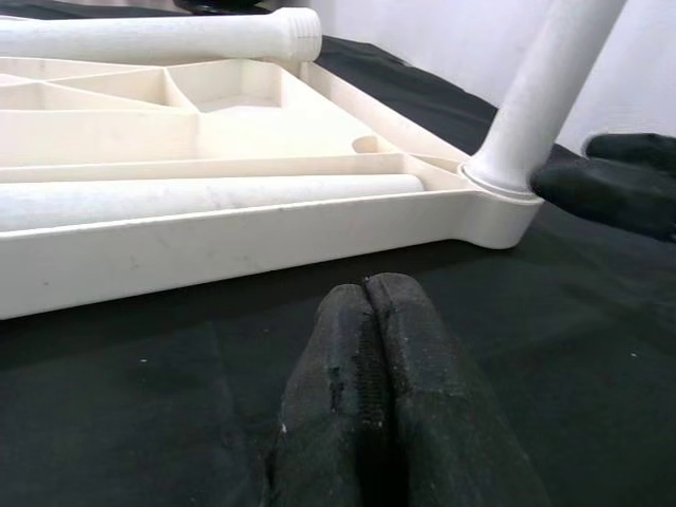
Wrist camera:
Who's farther from the camera here, the spot at pixel (x=233, y=343) or the spot at pixel (x=409, y=236)?

the spot at pixel (x=409, y=236)

Between the spot at pixel (x=344, y=377) and the spot at pixel (x=646, y=348), which is at greater depth?

the spot at pixel (x=646, y=348)

Checking: how far is the spot at pixel (x=241, y=260) from my camera right now?

0.191 m

Next: the spot at pixel (x=93, y=241) or the spot at pixel (x=158, y=90), which is closer to the camera?

the spot at pixel (x=93, y=241)

Say how far the spot at pixel (x=233, y=343) is from the spot at pixel (x=241, y=260).

0.038 m

Please determine how far apart the spot at pixel (x=158, y=90) and the spot at pixel (x=93, y=241) are.

0.225 m

